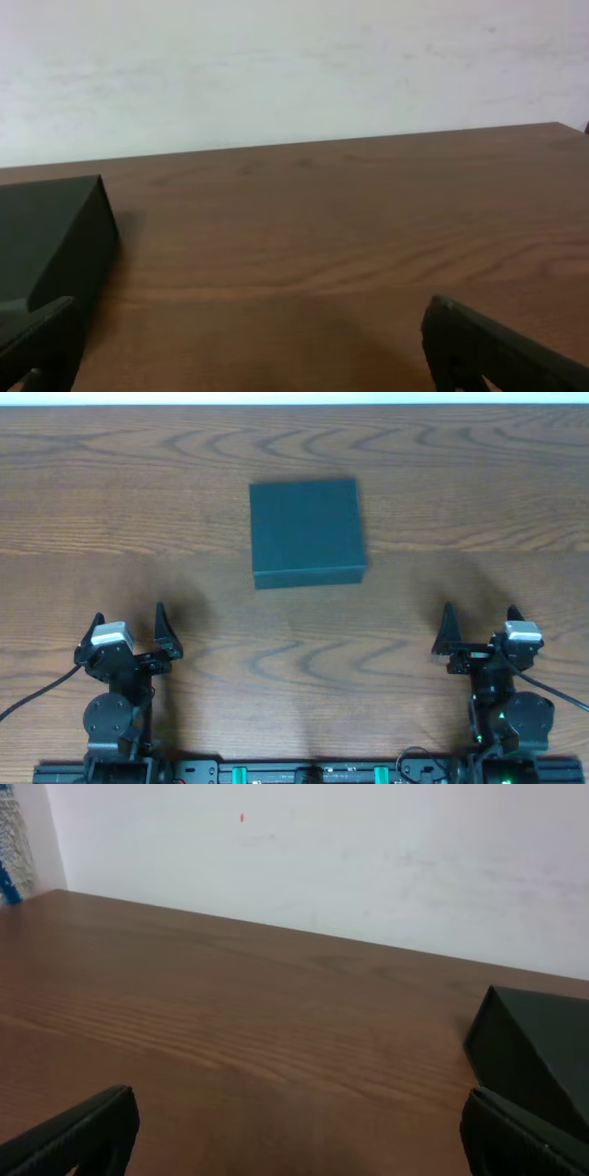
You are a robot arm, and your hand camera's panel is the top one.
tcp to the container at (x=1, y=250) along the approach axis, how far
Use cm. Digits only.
15.5
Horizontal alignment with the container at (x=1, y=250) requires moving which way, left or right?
left
